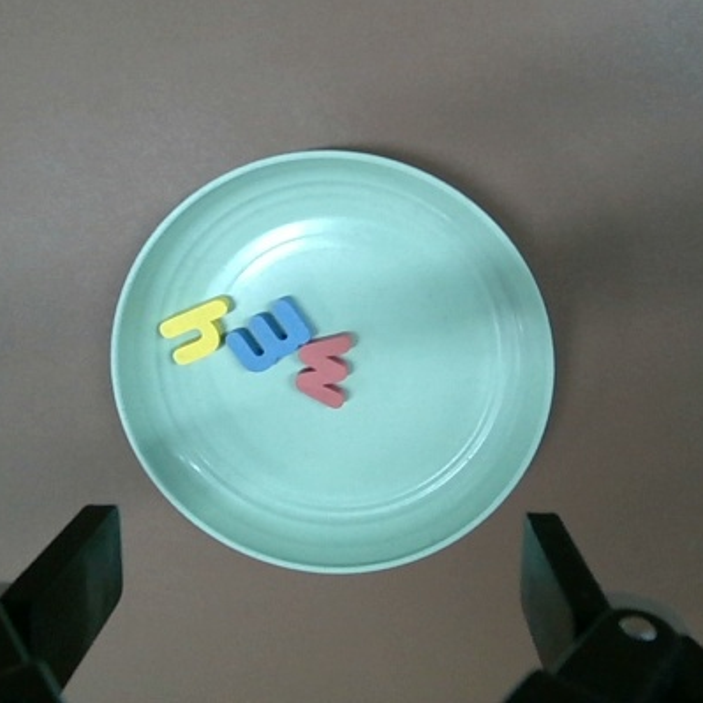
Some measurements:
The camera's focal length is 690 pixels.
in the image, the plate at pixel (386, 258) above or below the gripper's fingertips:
Above
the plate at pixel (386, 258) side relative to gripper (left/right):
Right
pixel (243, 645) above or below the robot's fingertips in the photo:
Below
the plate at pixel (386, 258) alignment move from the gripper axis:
Right: 0.8 in; up: 2.5 in
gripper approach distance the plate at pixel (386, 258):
6.2 in
